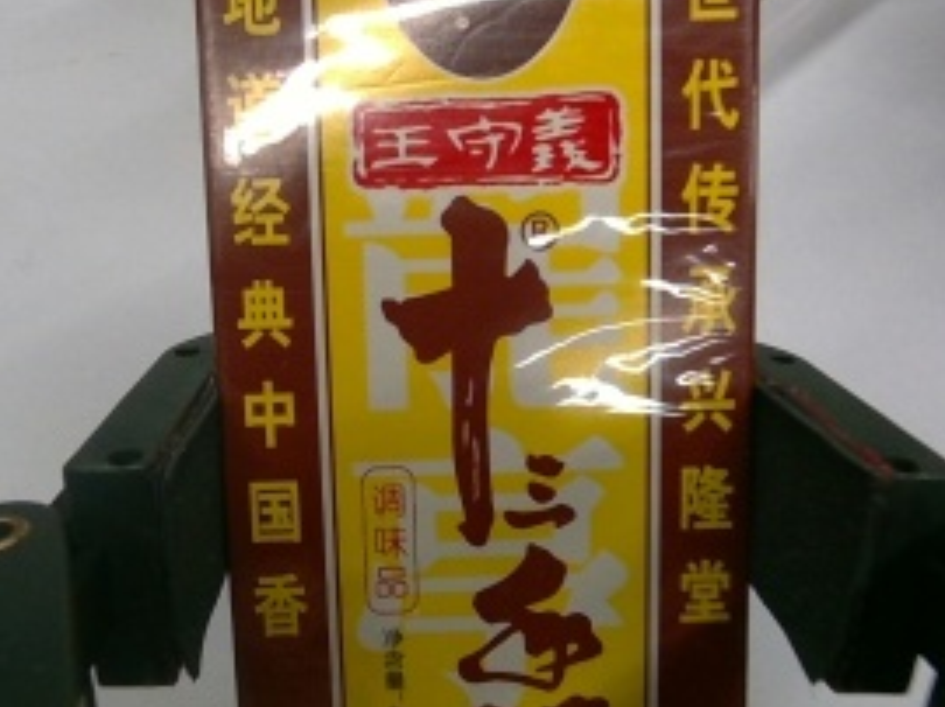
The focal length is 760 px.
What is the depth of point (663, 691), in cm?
7.9
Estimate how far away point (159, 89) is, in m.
0.251
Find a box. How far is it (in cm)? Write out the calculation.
Position in the image: (481, 82)
Edge pixels: (218, 341), (750, 341)
Span in pixels = 750 - 218 = 532 px
Actual span: about 5.3 cm
Distance = focal length * actual span / span in pixels = 760 * 5.3 / 532 = 7.6 cm
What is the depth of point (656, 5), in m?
0.072
